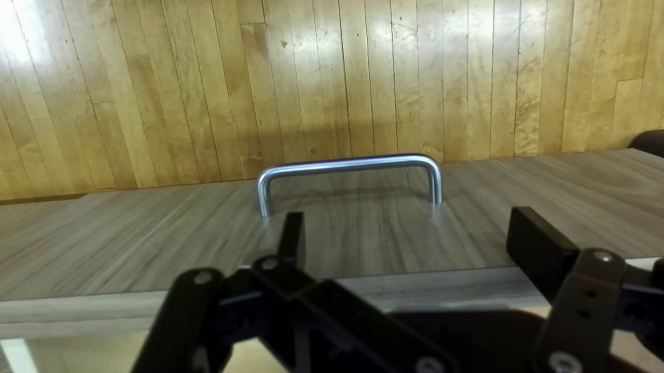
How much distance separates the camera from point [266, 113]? 966 mm.
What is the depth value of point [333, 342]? 84 mm.
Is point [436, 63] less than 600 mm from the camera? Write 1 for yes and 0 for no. 0
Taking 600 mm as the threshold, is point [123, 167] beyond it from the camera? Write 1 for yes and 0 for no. 1
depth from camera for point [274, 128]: 971 mm.
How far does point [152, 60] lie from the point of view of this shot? 958 mm.
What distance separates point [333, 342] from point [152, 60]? 1047 mm.
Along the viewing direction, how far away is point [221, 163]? 1010 mm.
